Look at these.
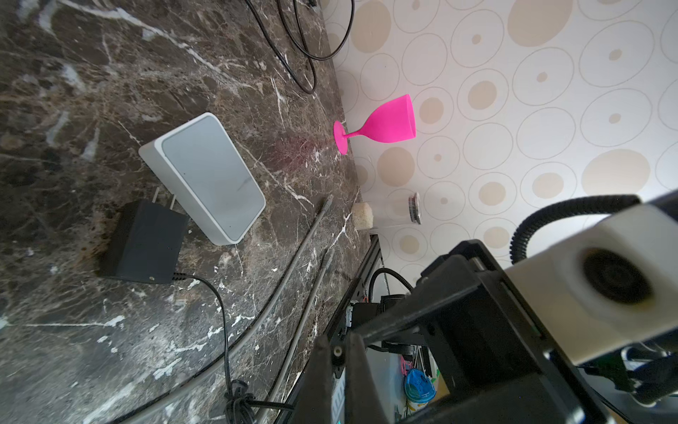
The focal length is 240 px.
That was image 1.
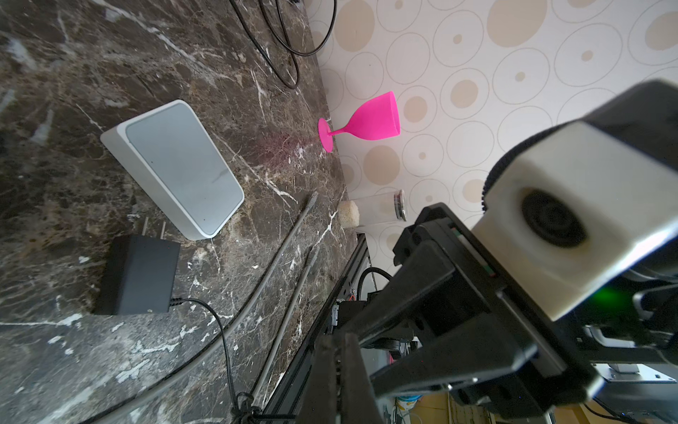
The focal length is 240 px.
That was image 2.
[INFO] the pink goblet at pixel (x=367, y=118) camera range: 48.4 cm.
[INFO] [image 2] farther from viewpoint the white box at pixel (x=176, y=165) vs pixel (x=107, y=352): The white box at pixel (x=176, y=165).
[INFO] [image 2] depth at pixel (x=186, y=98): 23.9 cm.
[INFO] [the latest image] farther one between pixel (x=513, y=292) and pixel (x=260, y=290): Pixel (x=260, y=290).
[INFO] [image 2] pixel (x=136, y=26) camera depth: 20.3 cm.
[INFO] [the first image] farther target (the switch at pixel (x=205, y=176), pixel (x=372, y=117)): Pixel (x=372, y=117).
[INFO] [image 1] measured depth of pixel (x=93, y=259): 15.2 cm.
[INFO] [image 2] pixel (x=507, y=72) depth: 52.9 cm.
